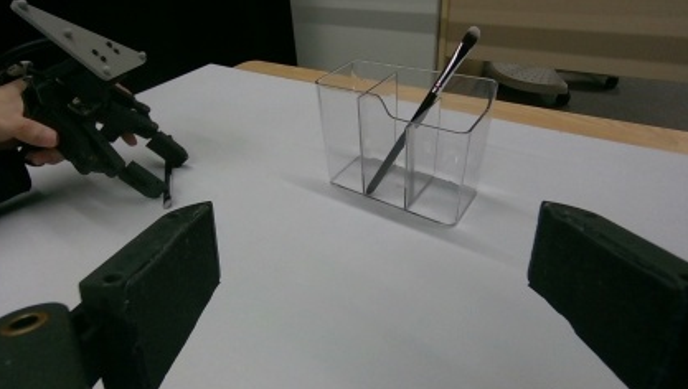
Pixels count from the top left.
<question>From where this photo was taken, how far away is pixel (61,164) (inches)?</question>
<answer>Looks like 16.8 in.</answer>
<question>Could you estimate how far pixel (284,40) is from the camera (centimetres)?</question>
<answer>That's 160.0 cm.</answer>
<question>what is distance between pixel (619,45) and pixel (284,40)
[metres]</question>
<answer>Estimated: 1.254 m.</answer>
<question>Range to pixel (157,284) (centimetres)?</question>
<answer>It's about 6.7 cm away.</answer>
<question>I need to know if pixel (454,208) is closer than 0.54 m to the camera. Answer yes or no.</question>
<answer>Yes</answer>
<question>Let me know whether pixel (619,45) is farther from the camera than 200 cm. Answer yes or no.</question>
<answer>No</answer>
